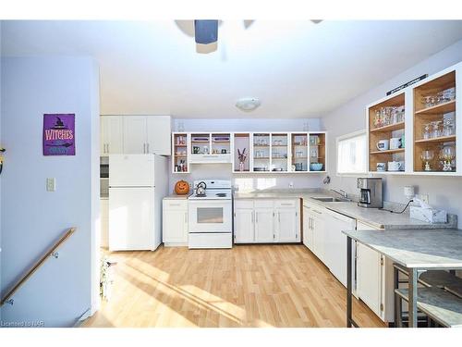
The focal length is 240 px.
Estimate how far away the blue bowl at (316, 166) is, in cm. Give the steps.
Endpoints: (309, 167), (323, 167)
Real size ~ 25.9 cm
Apparent size = 323 - 309 = 14 px
Distance from the camera = focal length * real size / apparent size = 240 * 25.9 / 14 = 444.0 cm
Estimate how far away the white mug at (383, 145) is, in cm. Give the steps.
Endpoints: (376, 145), (389, 145)
Real size ~ 13.2 cm
Apparent size = 389 - 376 = 13 px
Distance from the camera = focal length * real size / apparent size = 240 * 13.2 / 13 = 243.7 cm
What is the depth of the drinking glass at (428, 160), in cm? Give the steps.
Endpoints: (427, 149), (427, 171)
Real size ~ 18.0 cm
Apparent size = 171 - 149 = 22 px
Distance from the camera = focal length * real size / apparent size = 240 * 18.0 / 22 = 196.4 cm
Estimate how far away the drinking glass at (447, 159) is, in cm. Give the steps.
Endpoints: (447, 144), (447, 171)
Real size ~ 20.2 cm
Apparent size = 171 - 144 = 27 px
Distance from the camera = focal length * real size / apparent size = 240 * 20.2 / 27 = 179.6 cm
